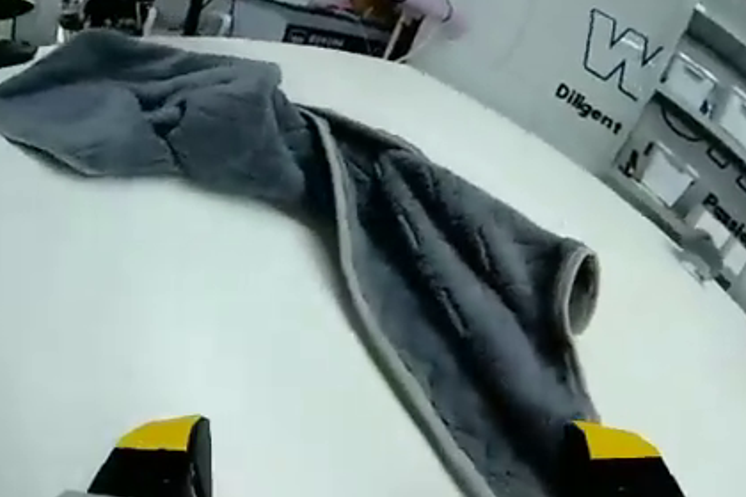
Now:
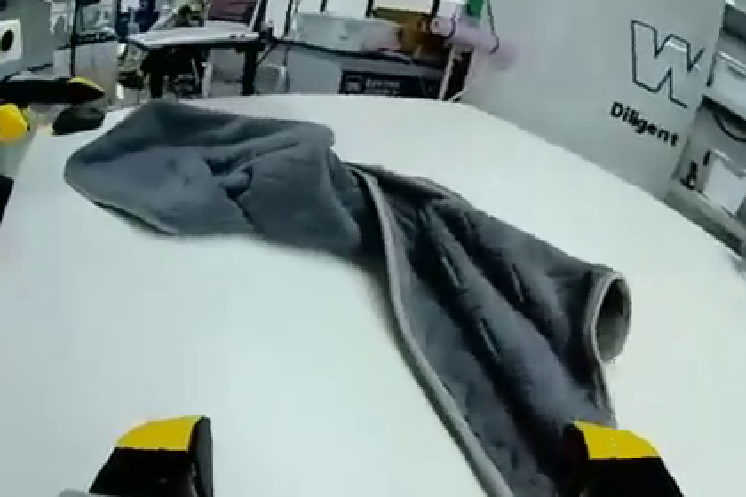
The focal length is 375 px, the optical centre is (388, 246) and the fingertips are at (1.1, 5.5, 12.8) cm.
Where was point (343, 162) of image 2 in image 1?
[292, 102]
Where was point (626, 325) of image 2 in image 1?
[591, 304]
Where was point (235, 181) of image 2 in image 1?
[165, 116]
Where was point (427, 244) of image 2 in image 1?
[381, 199]
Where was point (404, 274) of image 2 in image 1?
[355, 232]
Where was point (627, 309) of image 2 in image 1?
[594, 287]
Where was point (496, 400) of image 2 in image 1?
[463, 380]
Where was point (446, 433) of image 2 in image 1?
[406, 415]
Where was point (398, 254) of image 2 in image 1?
[350, 209]
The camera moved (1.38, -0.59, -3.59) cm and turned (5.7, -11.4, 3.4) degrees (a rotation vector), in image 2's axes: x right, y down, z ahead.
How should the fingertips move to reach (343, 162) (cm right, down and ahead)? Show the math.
Match in image 1: (292, 102)
Lens distortion: too large to triangulate
Estimated depth ≈ 31.0 cm
Right of the camera ≈ -3.8 cm
Down from the camera ≈ -7.1 cm
From the fingertips = (right, down, depth) − fingertips = (-3.8, -7.1, 31.0) − (1.1, 5.5, 12.8) = (-4.9, -12.6, 18.2) cm
Between the fingers? no
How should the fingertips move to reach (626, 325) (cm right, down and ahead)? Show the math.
Match in image 1: (591, 304)
Lens distortion: too large to triangulate
Estimated depth ≈ 23.5 cm
Right of the camera ≈ 17.8 cm
Down from the camera ≈ 6.0 cm
From the fingertips = (right, down, depth) − fingertips = (17.8, 6.0, 23.5) − (1.1, 5.5, 12.8) = (16.7, 0.5, 10.7) cm
Between the fingers? no
